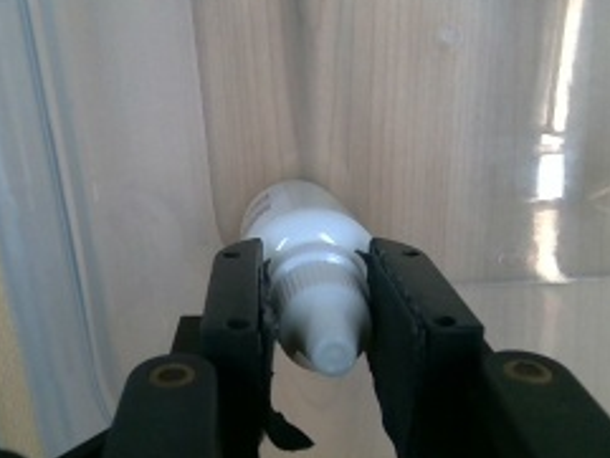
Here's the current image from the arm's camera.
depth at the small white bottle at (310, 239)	107 mm
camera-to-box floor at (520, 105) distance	157 mm
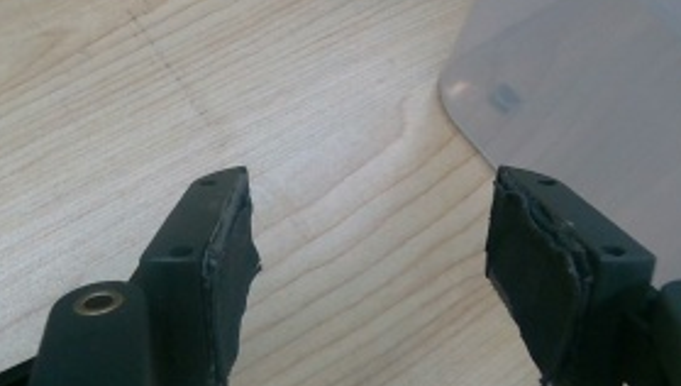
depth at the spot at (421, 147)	203 mm
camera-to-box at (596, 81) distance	153 mm
